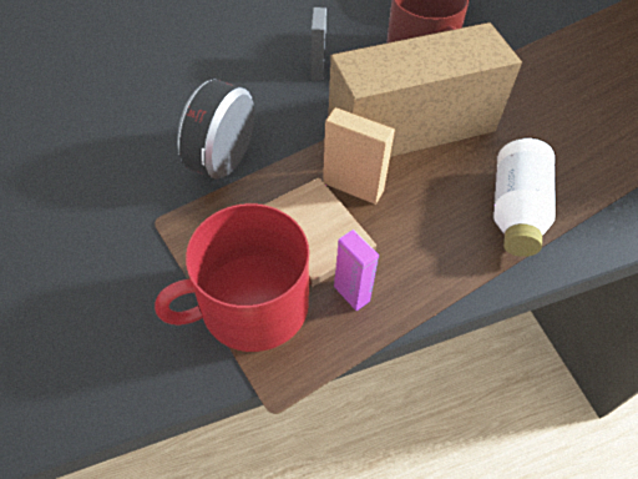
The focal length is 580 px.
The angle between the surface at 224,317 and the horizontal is 90 deg.
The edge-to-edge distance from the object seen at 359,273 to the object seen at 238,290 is 0.023 meters.
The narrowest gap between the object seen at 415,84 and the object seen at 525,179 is 0.046 meters.
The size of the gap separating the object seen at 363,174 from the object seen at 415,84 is 0.011 meters.
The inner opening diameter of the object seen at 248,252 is 0.086 meters.
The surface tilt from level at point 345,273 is 90 deg.
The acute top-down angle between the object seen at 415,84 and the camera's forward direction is 70 deg.
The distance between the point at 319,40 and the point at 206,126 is 0.179 meters.
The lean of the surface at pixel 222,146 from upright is 0 deg.
